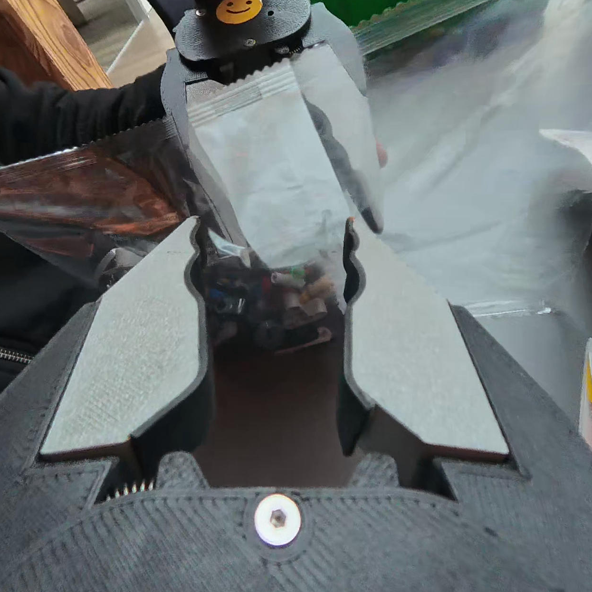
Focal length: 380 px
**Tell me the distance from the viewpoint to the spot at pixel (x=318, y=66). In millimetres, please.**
175

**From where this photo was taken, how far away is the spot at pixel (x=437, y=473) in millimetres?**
65

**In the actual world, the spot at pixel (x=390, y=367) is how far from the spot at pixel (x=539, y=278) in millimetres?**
184

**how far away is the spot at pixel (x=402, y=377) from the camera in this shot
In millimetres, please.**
78

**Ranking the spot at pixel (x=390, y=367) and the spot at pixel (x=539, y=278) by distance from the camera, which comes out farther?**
spot at pixel (x=539, y=278)

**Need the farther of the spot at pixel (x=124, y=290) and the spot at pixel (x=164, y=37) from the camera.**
spot at pixel (x=164, y=37)

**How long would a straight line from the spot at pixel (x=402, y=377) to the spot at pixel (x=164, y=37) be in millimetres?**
4038

